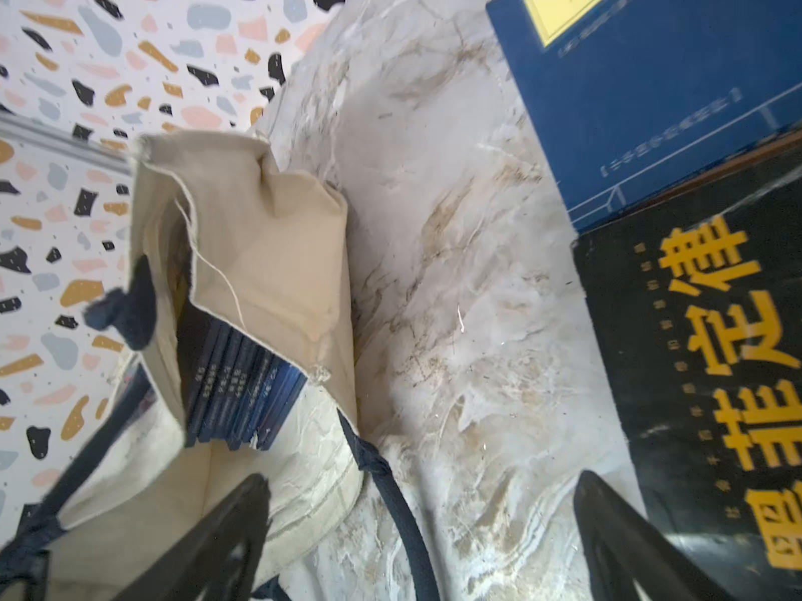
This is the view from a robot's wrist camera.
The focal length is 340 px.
left/right distance from the fingertips to the blue book located at [203, 401] -> 20.8cm left or so.
Along the approach direction, how far is the blue book located at [203, 401] past the fingertips? -> Looks like 17.8cm.
